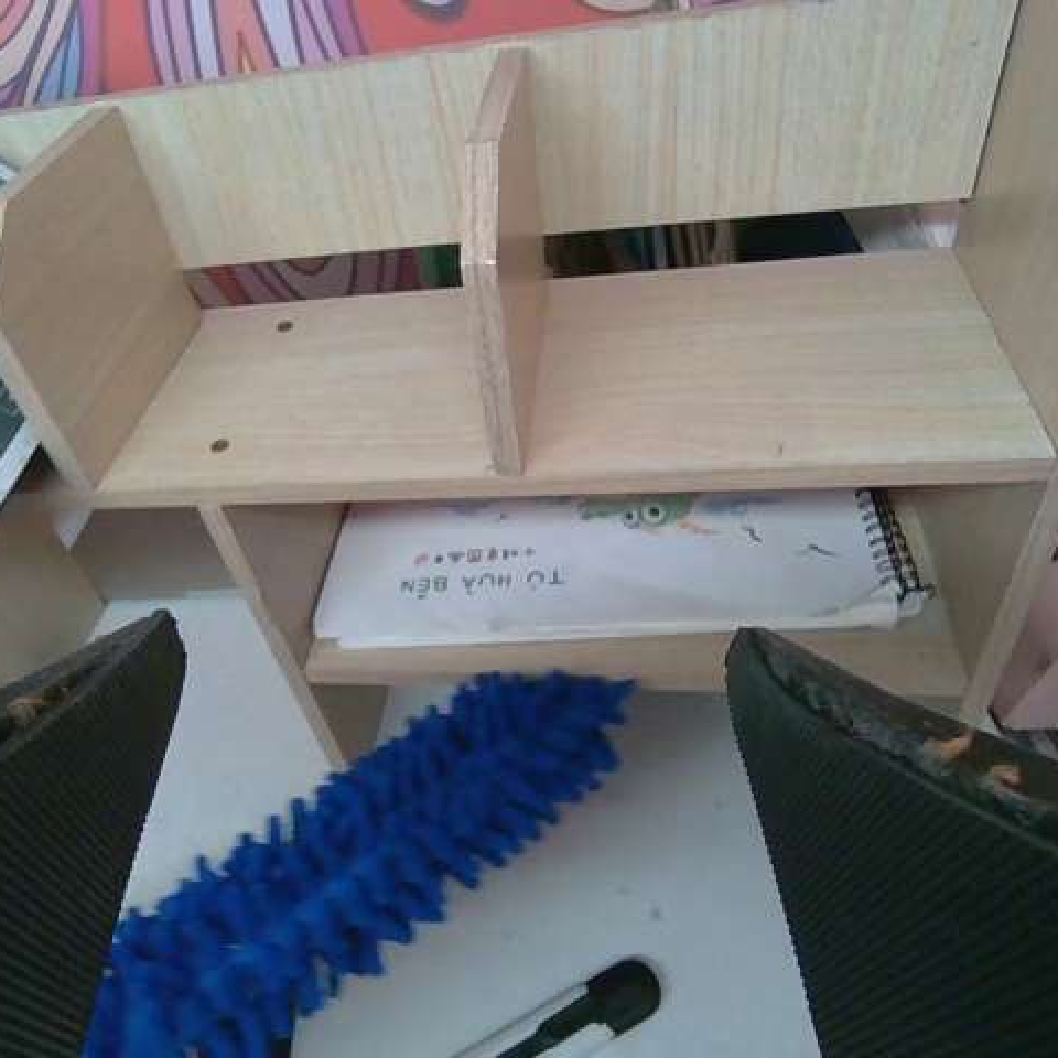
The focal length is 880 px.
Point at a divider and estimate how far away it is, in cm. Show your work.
Pixel: (84, 314)
Opposite edges: (25, 168), (130, 432)
Size in pixels = sqrt((130 - 25)**2 + (432 - 168)**2) = 284 px
Actual size ~ 11.4 cm
Distance = focal length * actual size / size in pixels = 880 * 11.4 / 284 = 35.3 cm
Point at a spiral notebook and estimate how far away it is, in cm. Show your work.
Pixel: (492, 571)
Opposite edges: (327, 577), (911, 559)
Size in pixels = sqrt((911 - 327)**2 + (577 - 559)**2) = 584 px
Actual size ~ 29.1 cm
Distance = focal length * actual size / size in pixels = 880 * 29.1 / 584 = 43.8 cm
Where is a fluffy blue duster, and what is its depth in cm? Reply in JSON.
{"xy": [256, 942], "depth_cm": 30.9}
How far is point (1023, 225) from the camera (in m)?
0.315
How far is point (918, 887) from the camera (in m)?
0.088
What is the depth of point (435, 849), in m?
0.344
